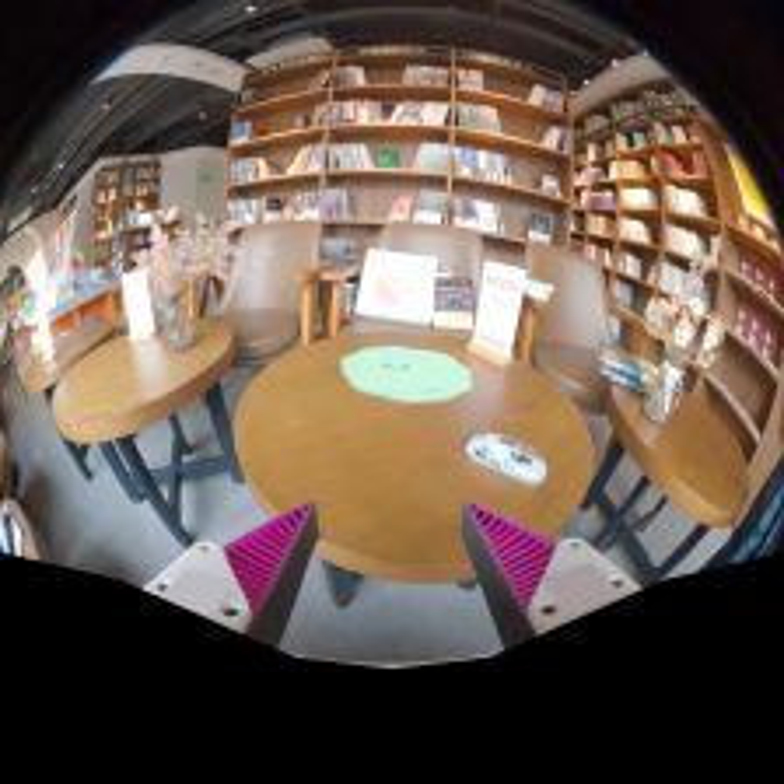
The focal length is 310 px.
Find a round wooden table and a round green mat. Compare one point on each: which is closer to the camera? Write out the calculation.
Round wooden table: at (334, 439), depth ~ 41.4 cm
Round green mat: at (407, 376), depth ~ 58.2 cm
Comparison: 41.4 < 58.2
Closer: round wooden table
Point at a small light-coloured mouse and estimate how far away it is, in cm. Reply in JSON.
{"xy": [505, 456], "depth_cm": 37.4}
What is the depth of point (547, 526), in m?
0.297
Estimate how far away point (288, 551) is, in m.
0.100
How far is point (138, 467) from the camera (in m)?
0.508
